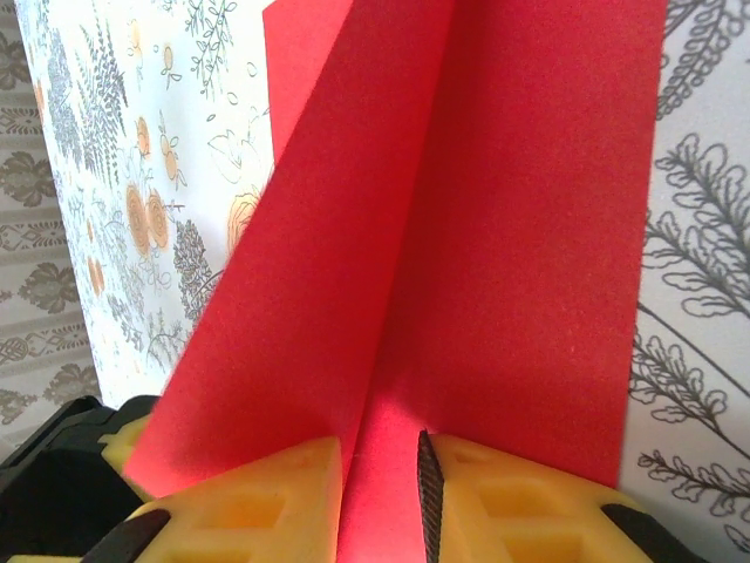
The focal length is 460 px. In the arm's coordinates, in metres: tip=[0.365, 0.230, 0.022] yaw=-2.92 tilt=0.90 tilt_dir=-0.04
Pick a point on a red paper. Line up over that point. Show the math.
Red paper: at (506, 305)
Where the gripper would land: (418, 437)
Error right in the image: about 0.020 m
Error up in the image: about 0.033 m
Image right, in the arm's axes = (cos(yaw), sin(yaw)) = (cos(-2.92), sin(-2.92)) = (-0.976, -0.220)
Image up, in the arm's axes = (-sin(yaw), cos(yaw)) = (0.220, -0.976)
Move = error right * image right + error up * image up = 0.020 * (-0.976, -0.220) + 0.033 * (0.220, -0.976) = (-0.012, -0.037) m
Goal = tip + move = (0.365, 0.230) + (-0.012, -0.037) = (0.353, 0.193) m
Length of the move = sqrt((-0.012)^2 + (-0.037)^2) = 0.039 m
Lined up to begin with (within 0.02 m)? 0.039 >= 0.02, so no
